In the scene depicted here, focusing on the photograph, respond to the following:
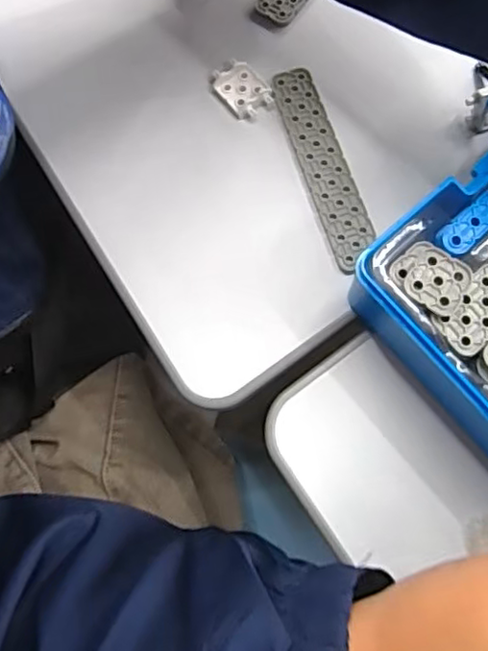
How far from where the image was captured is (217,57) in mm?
355

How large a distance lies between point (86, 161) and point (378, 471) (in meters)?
0.228

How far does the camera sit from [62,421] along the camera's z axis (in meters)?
0.483

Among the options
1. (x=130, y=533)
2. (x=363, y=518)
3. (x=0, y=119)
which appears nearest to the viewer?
(x=0, y=119)

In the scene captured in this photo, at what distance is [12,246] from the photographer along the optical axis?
1.305ft

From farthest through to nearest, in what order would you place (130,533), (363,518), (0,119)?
1. (130,533)
2. (363,518)
3. (0,119)

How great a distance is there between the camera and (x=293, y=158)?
13.36 inches

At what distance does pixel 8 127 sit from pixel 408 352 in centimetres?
21.9

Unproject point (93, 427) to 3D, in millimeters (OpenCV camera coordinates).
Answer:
(-103, 64, 474)

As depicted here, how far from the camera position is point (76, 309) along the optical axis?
1.514 ft

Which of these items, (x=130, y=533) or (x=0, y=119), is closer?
(x=0, y=119)

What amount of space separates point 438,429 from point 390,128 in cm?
16.7

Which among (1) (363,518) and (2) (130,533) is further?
(2) (130,533)

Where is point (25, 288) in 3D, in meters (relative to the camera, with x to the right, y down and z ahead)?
(-0.128, -0.027, 0.385)

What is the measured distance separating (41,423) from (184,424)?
107 millimetres

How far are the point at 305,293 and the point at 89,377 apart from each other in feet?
0.774

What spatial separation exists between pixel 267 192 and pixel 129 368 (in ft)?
0.741

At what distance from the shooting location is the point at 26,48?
1.186 feet

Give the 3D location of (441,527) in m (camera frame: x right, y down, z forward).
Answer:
(0.095, 0.090, 0.309)

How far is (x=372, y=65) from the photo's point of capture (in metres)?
0.343

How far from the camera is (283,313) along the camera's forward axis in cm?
32.7

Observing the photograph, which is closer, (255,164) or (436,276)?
(436,276)

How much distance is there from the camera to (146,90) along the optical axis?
0.358 meters
